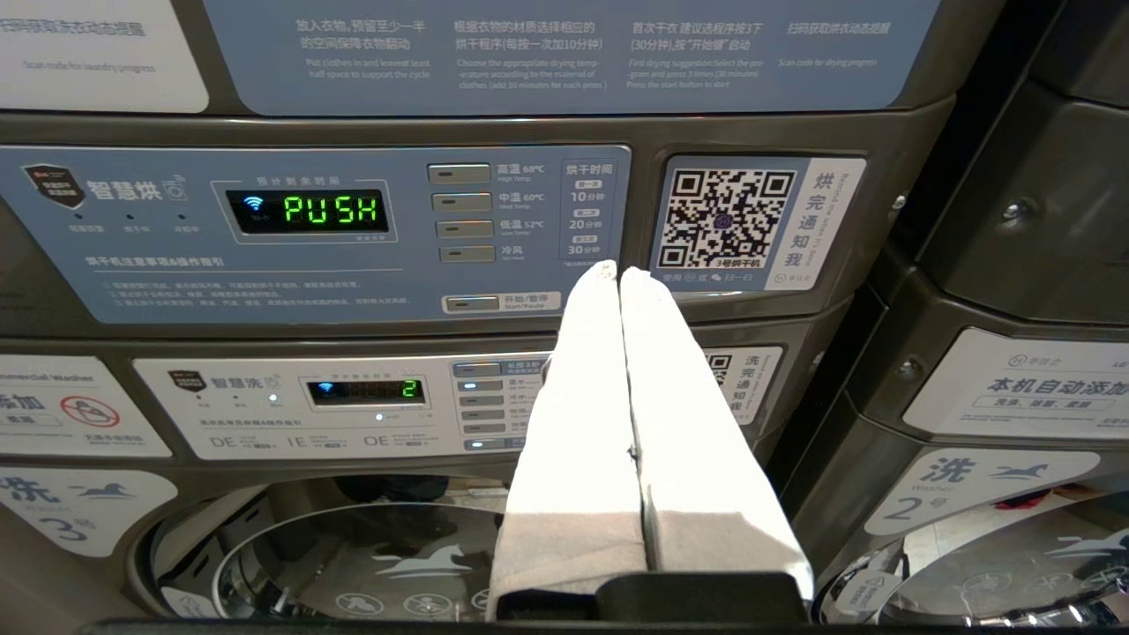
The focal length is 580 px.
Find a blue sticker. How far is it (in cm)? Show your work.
Position in the image: (393, 58)
Opposite edges: (224, 58), (915, 58)
Size in the image = 915 - 224 = 691 px
Actual size ≈ 28.3 cm
Distance = focal length * actual size / size in the image = 580 * 28.3 / 691 = 23.8 cm
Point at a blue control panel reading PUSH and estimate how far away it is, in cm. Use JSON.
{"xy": [382, 235], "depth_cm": 27.9}
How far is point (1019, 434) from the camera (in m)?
0.447
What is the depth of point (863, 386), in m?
0.463
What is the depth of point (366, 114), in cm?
23.8
